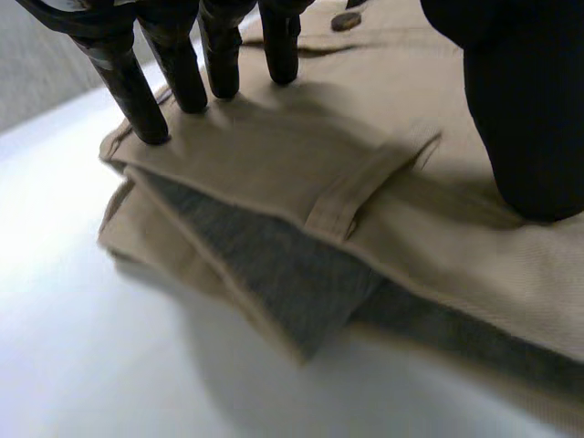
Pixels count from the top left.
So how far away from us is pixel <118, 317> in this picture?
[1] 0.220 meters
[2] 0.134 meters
[1] 0.220 meters
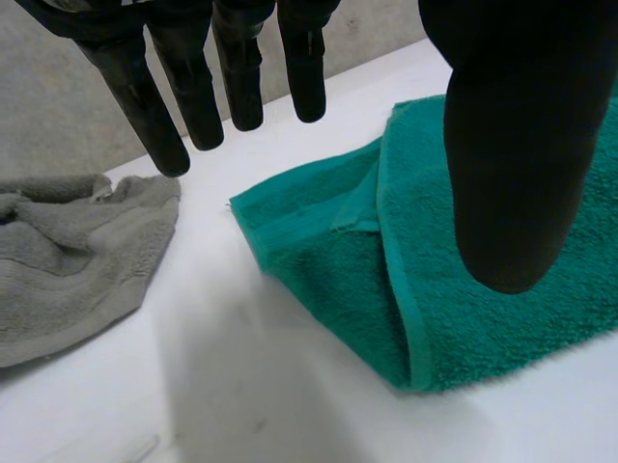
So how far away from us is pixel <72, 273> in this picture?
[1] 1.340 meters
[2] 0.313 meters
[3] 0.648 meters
[2] 0.313 meters
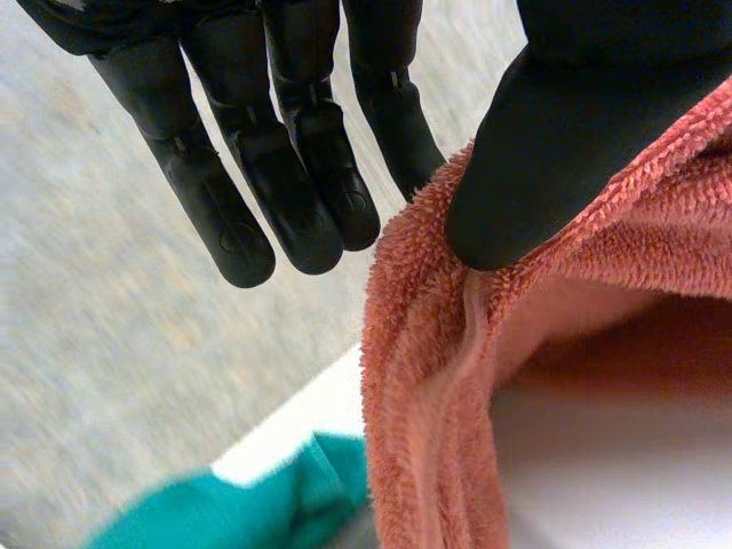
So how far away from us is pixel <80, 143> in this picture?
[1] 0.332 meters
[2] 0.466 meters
[2] 0.466 meters
